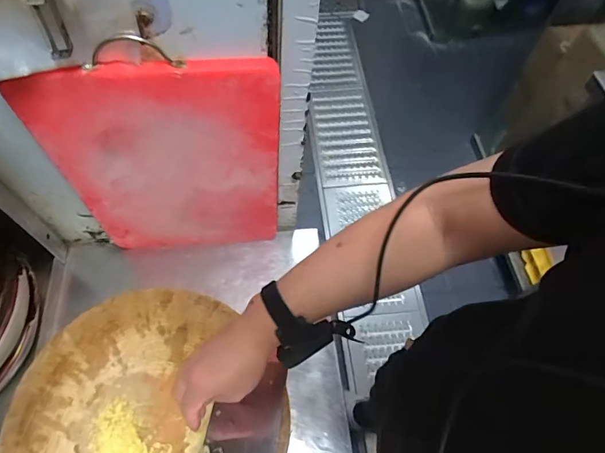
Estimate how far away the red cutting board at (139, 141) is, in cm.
58.5
